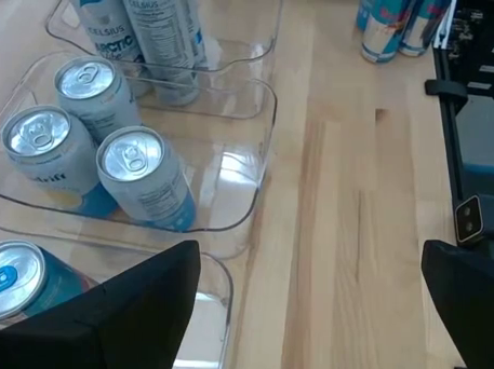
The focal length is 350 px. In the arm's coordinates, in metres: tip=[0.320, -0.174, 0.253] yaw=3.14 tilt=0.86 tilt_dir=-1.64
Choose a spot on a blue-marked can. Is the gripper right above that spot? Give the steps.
Blue-marked can: at (16, 281)
Spot straight below the gripper: (273, 348)
Offset right in the image ≈ -0.172 m
Offset up in the image ≈ 0.026 m
Image right, in the arm's axes = (cos(yaw), sin(yaw)) = (cos(3.14), sin(3.14)) = (-1.000, 0.002)
Image up, in the arm's axes = (-sin(yaw), cos(yaw)) = (-0.002, -1.000)
Move = offset right · image right + offset up · image up = -0.172 · (-1.000, 0.002) + 0.026 · (-0.002, -1.000) = (0.172, -0.026) m
Goal = tip + move = (0.320, -0.174) + (0.172, -0.026) = (0.492, -0.200) m
Distance to move = √(0.172² + (-0.026)²) = 0.174 m
Lined up (within 0.02 m)? 0.174 ≥ 0.02, so no
